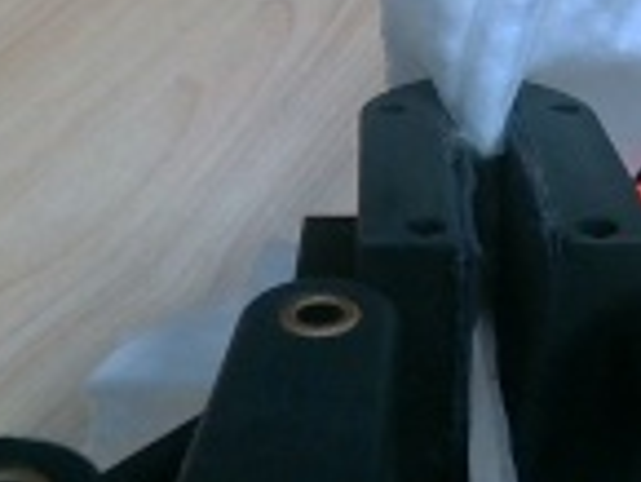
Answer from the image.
Tell me the distance from the viewpoint to the point at (426, 15). Answer in centimetres. Number only.
10.8

Which is nearer to us in this shot, the point at (196, 276) or the point at (457, 360)?
point at (457, 360)

Looking at this photo, what's the depth of the point at (68, 72) (centimetres)? Number only.
26.9

